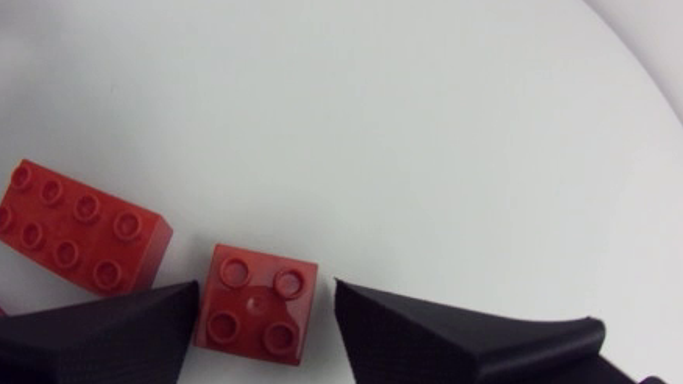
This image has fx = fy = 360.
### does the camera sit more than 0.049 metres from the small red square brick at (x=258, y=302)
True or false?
True.

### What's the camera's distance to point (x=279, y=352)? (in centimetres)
Measured from the camera, point (x=279, y=352) is 9.1 centimetres away.

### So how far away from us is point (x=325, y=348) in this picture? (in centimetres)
From where the picture was taken, point (x=325, y=348) is about 11.3 centimetres away.

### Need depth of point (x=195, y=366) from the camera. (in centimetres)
Along the camera's viewing axis, point (x=195, y=366) is 10.0 centimetres out.

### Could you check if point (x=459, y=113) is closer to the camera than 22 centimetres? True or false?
True.

